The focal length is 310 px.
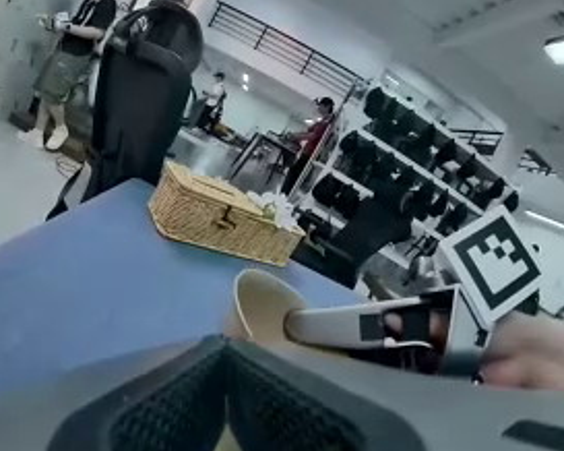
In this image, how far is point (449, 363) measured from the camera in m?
0.20

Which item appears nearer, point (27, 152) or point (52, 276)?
point (52, 276)

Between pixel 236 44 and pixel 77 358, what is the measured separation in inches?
179.24

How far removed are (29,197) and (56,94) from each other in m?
1.17

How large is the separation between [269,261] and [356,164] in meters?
2.26

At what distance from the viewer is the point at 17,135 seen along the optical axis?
211.6 centimetres

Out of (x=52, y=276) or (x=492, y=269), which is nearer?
(x=492, y=269)

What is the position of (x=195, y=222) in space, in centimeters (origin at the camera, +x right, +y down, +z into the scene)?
(-14.7, -0.3, 51.7)

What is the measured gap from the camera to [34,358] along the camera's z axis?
191 mm

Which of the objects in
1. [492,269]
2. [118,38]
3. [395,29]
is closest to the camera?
[492,269]

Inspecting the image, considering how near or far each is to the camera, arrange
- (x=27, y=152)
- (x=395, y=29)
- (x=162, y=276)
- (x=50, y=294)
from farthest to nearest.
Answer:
(x=395, y=29)
(x=27, y=152)
(x=162, y=276)
(x=50, y=294)

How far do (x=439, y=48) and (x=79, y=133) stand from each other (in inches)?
148.53

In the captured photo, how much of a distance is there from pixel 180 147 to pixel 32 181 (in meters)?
2.41

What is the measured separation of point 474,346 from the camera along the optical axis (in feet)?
0.65

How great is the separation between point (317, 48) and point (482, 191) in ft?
9.18

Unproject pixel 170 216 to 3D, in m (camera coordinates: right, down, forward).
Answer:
(-0.182, -0.013, 0.491)

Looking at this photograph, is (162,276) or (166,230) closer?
(162,276)

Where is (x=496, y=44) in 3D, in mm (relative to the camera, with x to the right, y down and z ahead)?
(2135, -1618, 2482)

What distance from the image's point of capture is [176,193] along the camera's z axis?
0.49m

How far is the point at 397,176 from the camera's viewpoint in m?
2.78

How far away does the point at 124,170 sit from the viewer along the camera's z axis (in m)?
0.79

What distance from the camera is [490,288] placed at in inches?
7.96

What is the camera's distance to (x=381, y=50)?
13.275 ft
